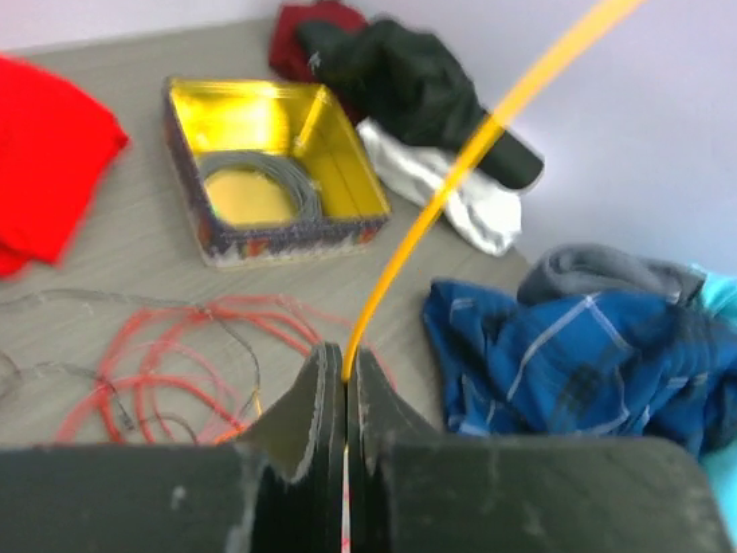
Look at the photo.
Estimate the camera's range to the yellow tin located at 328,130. It's about 0.551 m away.
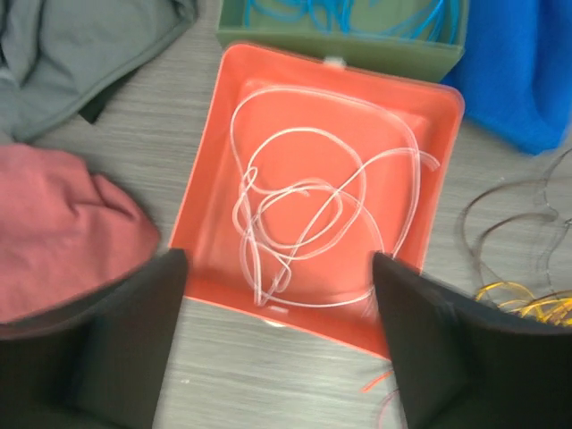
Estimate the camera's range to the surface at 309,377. It's about 0.309 m away.
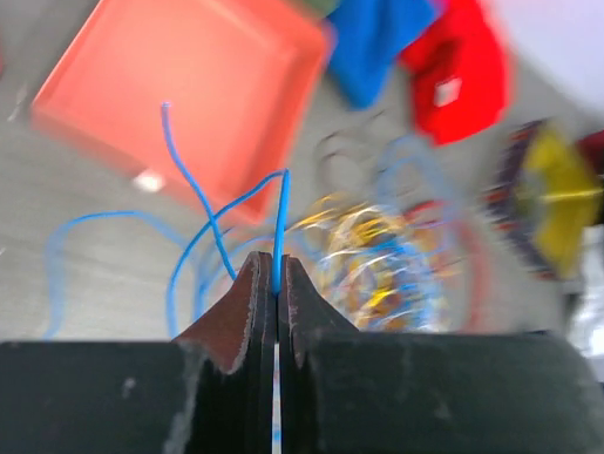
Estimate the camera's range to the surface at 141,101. It's about 0.381 m away.
